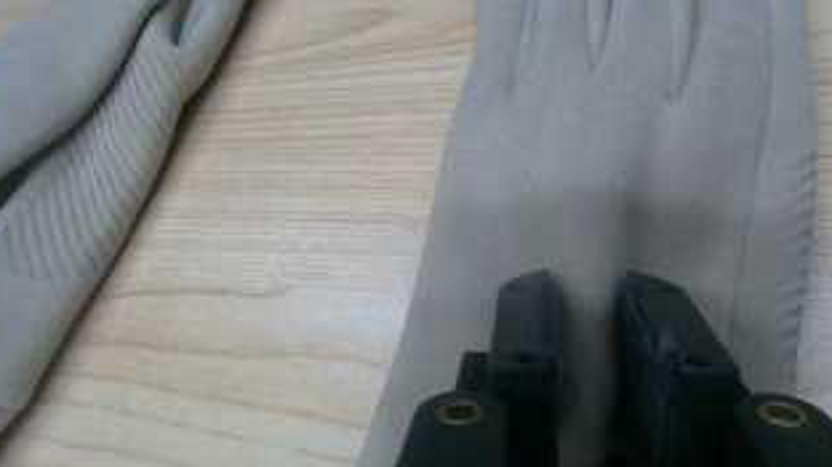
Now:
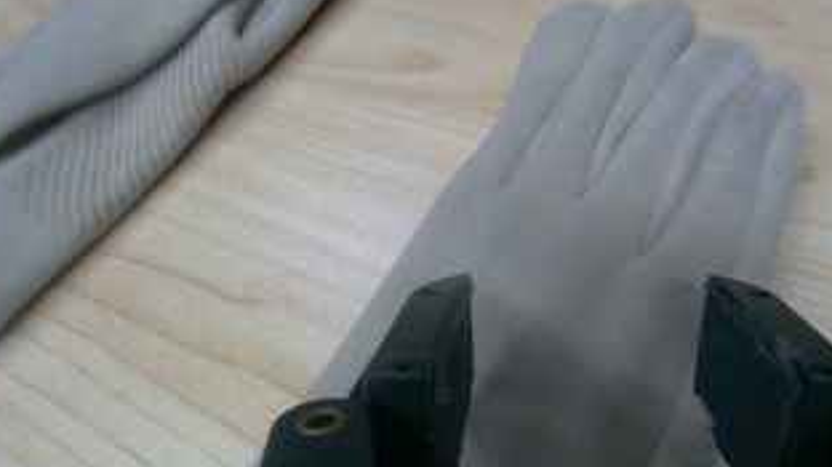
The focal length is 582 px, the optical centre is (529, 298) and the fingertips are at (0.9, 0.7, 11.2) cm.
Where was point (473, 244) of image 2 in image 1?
[505, 154]
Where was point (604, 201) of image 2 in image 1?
[619, 61]
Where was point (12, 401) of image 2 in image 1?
out of view
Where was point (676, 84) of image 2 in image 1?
out of view
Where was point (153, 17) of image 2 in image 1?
[82, 48]
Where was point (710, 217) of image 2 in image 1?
[732, 39]
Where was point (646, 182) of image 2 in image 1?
[654, 31]
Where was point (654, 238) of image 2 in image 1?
[682, 78]
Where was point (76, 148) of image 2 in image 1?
[46, 200]
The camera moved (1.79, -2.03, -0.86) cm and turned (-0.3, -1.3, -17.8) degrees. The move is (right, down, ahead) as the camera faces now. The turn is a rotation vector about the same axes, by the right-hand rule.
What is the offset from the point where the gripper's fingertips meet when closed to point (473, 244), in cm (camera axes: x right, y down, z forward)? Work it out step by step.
In image 1: (505, 154)
Lens distortion: small
Without the rotation = (505, 154) rotated by (0.3, 1.3, 17.8) degrees = (564, 152)
Parallax in y = 152 - 244 = -92 px
Pixels from centre = 152 - 298 = -146 px
Depth = (focal length × move down - pixels from centre × move ahead) / parallax = (582 × (-2.03) - (-146) × (-0.86)) / (-92) = (-1181.46 - 125.56) / (-92) = -1307.02 / (-92) = 14.2 cm
Right of the camera = (x - centre x) × depth / focal length = (473 - 529) × 14.2 / 582 = -1.4 cm
Down from the camera = (y - centre y) × depth / focal length = (244 - 298) × 14.2 / 582 = -1.3 cm
Offset = (right, down, depth) - fingertips = (-1.4, -1.3, 14.2) - (0.9, 0.7, 11.2) = (-2.3, -2.0, 3.0) cm
Would closing now pinch that exact spot? no
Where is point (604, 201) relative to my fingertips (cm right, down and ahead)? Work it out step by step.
In image 1: (619, 61)
Lens distortion: small
Without the rotation = (619, 61) rotated by (0.3, 1.3, 17.8) degrees = (702, 97)
Parallax in y = 97 - 201 = -104 px
Pixels from centre = 97 - 298 = -201 px
Depth = (focal length × move down - pixels from centre × move ahead) / parallax = (582 × (-2.03) - (-201) × (-0.86)) / (-104) = (-1181.46 - 172.86) / (-104) = -1354.32 / (-104) = 13.0 cm
Right of the camera = (x - centre x) × depth / focal length = (604 - 529) × 13.0 / 582 = 1.7 cm
Down from the camera = (y - centre y) × depth / focal length = (201 - 298) × 13.0 / 582 = -2.2 cm
Offset = (right, down, depth) - fingertips = (1.7, -2.2, 13.0) - (0.9, 0.7, 11.2) = (0.8, -2.9, 1.8) cm
Would closing now pinch that exact spot? no
